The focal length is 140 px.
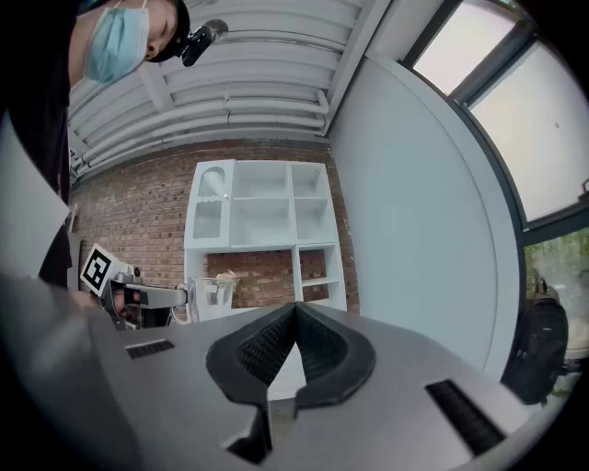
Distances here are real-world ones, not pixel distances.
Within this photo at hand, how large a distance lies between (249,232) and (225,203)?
0.320 metres

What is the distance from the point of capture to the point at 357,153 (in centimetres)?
110.1

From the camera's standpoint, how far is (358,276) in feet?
3.968

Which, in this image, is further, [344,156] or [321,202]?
[344,156]

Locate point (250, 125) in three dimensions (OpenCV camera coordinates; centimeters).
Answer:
(-50.4, -120.9, 127.2)

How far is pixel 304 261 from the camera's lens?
1179 millimetres

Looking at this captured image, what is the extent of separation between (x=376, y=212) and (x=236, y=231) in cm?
105.8

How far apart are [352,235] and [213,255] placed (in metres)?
1.272

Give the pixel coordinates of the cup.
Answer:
(210, 293)

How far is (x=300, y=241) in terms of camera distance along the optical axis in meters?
0.891

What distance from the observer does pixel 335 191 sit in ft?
4.653

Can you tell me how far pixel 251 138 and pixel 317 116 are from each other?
2.647 feet

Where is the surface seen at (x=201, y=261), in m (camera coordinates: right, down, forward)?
(-0.720, 0.208, 0.923)

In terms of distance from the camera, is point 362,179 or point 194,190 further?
point 362,179

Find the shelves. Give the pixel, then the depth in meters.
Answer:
(262,222), 1.122 meters

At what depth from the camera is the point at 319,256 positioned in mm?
1214

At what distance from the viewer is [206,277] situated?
3.305 ft

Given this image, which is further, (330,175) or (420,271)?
(330,175)

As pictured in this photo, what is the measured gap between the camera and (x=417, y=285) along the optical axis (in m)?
0.630
